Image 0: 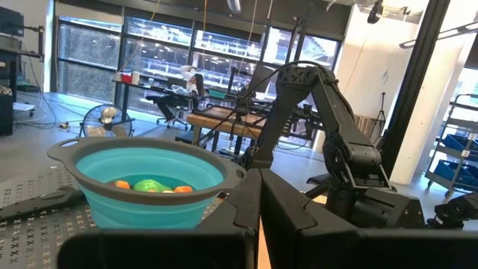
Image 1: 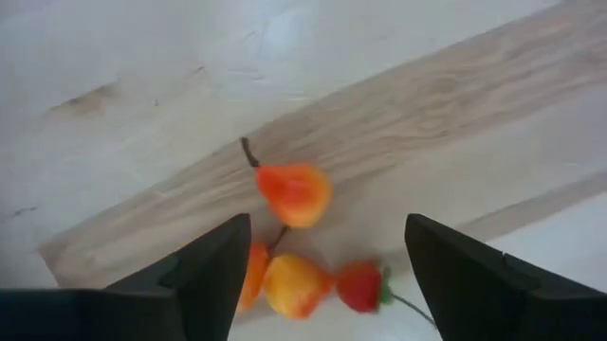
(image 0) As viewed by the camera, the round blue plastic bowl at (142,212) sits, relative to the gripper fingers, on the left.
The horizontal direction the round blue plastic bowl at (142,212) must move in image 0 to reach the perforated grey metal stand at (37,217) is left.
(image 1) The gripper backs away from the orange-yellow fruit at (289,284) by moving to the right.
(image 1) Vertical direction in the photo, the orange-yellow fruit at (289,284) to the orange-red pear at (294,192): up.
